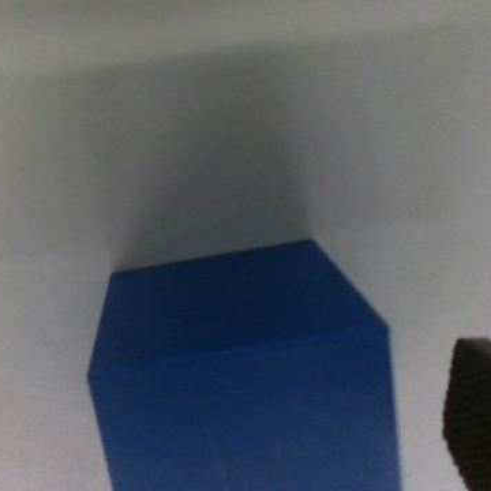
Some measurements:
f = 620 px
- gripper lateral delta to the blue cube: Right 0.5cm
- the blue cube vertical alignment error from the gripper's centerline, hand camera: Up 1.5cm
